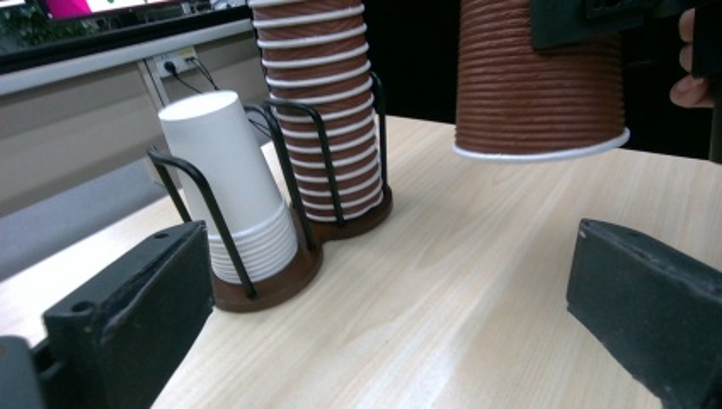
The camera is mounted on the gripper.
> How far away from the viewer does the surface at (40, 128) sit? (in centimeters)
122.8 cm
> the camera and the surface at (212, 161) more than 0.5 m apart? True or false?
false
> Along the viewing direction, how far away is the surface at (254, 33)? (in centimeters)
165.9 cm
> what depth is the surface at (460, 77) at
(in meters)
0.197 m
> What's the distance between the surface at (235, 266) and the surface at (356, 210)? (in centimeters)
12.2 cm
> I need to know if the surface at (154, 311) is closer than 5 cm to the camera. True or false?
false
